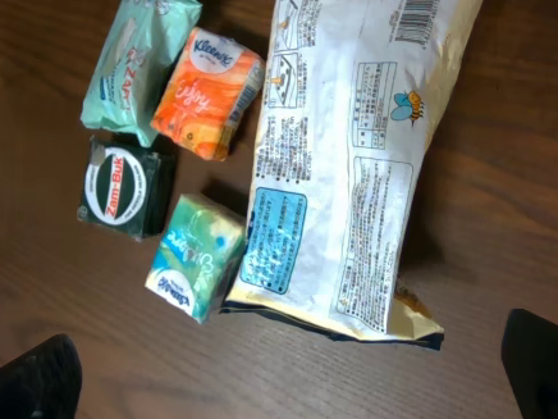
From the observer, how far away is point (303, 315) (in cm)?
23.6

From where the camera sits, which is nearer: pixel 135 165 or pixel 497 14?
pixel 497 14

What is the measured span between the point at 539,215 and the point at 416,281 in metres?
0.077

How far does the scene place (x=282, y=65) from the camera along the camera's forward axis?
23.9 cm

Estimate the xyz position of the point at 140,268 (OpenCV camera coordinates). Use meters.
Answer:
(-0.109, 0.046, 0.326)

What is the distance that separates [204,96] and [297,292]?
0.134 metres

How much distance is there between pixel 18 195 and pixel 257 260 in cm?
25.4

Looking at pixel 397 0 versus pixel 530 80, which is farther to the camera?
pixel 530 80

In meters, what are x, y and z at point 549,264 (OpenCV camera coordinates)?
(0.151, 0.031, 0.231)

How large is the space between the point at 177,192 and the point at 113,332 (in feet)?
0.429

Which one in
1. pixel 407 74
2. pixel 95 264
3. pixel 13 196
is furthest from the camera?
pixel 13 196

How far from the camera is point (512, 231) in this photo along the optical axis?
0.778ft

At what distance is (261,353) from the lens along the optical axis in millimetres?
294

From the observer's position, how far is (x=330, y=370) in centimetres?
27.8

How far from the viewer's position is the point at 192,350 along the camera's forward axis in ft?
1.030

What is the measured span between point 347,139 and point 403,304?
0.089 metres

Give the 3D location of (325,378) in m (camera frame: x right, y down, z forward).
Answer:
(0.031, 0.113, 0.279)

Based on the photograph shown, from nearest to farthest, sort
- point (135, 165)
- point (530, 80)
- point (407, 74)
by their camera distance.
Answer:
point (407, 74) < point (530, 80) < point (135, 165)

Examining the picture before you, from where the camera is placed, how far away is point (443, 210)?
0.249 metres

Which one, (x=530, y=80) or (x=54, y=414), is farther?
(x=530, y=80)

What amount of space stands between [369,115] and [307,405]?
0.199 m

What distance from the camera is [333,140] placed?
0.727 ft

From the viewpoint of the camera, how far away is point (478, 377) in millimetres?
246
